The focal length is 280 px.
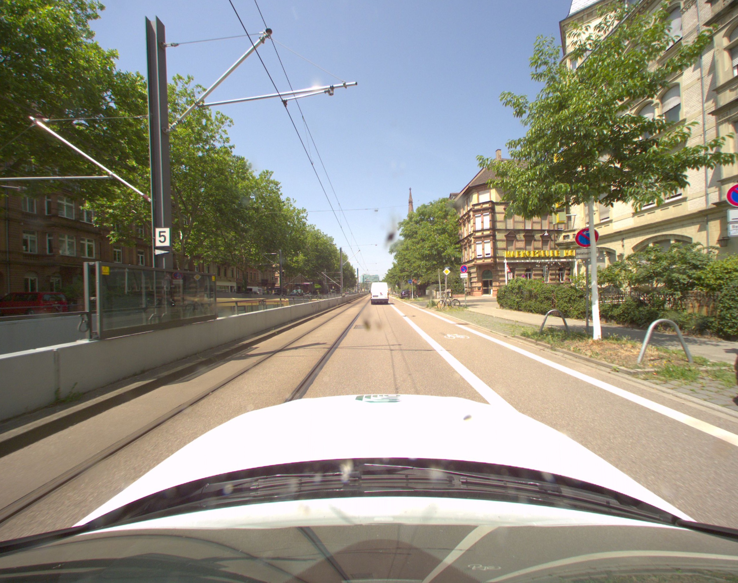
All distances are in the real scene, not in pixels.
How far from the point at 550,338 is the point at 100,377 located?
9.18 metres

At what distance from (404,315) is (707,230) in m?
14.1

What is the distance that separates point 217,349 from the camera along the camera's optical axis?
6943 mm

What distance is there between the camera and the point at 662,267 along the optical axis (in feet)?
27.3

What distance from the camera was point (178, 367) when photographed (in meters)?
5.36

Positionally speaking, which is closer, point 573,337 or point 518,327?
point 573,337

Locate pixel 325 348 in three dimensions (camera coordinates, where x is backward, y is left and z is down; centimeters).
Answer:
(-748, 132, 156)

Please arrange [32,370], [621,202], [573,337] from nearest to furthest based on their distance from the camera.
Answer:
[32,370] → [621,202] → [573,337]

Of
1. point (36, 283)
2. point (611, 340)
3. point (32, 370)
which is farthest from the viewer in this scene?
point (36, 283)

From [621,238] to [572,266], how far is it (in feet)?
14.7

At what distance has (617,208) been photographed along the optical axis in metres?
16.4

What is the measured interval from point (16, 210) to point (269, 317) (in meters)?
32.2

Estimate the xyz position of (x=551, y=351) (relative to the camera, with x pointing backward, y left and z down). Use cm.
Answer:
(-667, -428, 146)

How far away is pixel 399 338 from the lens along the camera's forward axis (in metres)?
8.89

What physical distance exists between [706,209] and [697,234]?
1119 mm

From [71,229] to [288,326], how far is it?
3236 centimetres

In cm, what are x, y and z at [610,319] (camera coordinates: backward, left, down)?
(-1022, -875, 107)

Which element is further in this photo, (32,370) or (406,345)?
(406,345)

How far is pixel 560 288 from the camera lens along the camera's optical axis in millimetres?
12488

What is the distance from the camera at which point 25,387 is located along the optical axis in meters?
3.32

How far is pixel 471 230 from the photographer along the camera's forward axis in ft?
135

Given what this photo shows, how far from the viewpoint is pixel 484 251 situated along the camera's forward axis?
37806 mm

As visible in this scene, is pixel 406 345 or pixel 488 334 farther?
pixel 488 334
